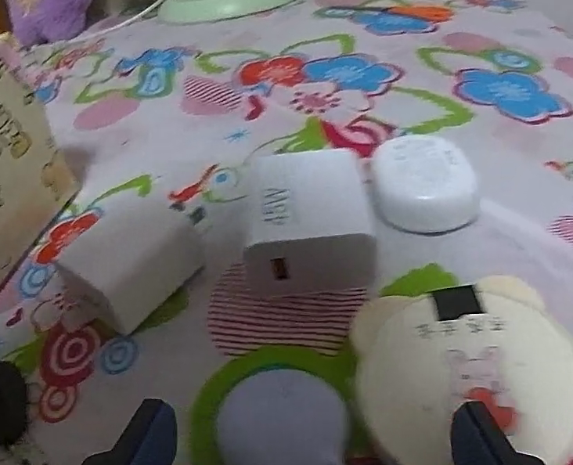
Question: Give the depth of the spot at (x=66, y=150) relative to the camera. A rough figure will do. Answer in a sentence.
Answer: In this image, the depth of the spot at (x=66, y=150) is roughly 12 inches.

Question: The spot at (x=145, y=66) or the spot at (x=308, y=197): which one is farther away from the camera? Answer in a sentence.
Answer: Of the spot at (x=145, y=66) and the spot at (x=308, y=197), the camera is farther from the spot at (x=145, y=66).

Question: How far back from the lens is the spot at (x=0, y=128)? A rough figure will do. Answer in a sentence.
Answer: The spot at (x=0, y=128) is at a depth of 7 inches.

